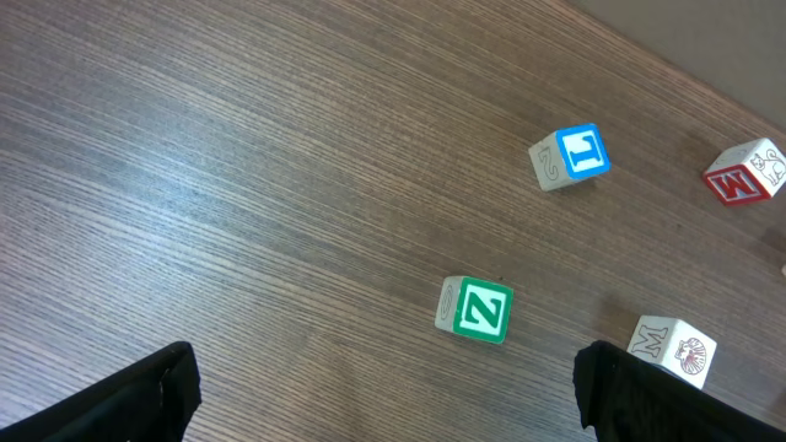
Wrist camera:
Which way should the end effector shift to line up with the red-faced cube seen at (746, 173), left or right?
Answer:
Right
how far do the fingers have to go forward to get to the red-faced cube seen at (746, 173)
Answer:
Roughly 18.1 cm
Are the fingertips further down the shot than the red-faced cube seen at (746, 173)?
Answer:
Yes
